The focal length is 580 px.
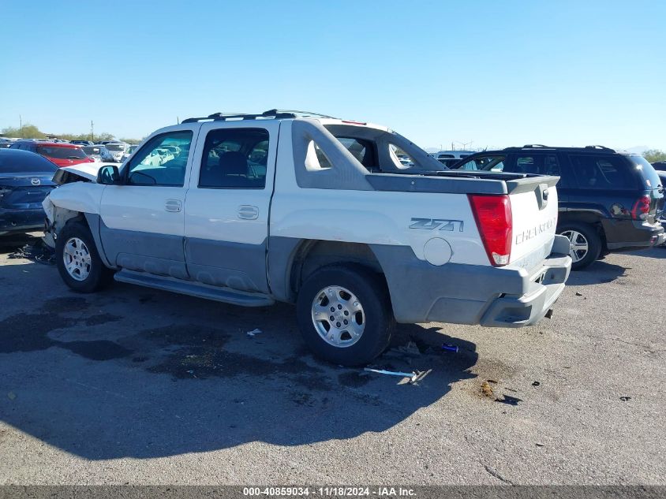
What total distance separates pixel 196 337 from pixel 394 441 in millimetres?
2567

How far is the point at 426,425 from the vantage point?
3.94 metres

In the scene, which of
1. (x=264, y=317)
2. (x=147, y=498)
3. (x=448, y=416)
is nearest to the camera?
(x=147, y=498)

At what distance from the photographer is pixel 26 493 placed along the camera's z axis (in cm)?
309

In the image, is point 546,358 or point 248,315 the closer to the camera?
point 546,358

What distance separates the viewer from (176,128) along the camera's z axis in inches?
239

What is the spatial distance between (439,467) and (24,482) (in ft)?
7.71

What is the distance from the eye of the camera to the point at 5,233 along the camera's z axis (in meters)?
9.18

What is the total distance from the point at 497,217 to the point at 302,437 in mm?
2030

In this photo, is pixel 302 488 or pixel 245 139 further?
pixel 245 139

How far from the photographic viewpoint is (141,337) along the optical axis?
5.57m

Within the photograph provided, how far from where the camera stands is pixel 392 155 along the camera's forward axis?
6.39 m

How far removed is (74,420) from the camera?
3904 mm

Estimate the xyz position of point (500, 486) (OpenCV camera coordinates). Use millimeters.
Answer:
(941, 1332, 3230)

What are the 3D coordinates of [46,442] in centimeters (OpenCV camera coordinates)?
(-180, 122, 362)

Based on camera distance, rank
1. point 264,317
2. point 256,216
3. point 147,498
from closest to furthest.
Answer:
1. point 147,498
2. point 256,216
3. point 264,317

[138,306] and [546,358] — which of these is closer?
[546,358]

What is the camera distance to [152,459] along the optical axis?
3454 mm

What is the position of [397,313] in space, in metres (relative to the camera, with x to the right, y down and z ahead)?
(0.51, 0.51, 4.57)

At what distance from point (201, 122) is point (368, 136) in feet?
5.81

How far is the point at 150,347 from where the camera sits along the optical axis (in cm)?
530

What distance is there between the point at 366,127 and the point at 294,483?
3.88 metres

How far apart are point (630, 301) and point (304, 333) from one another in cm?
465
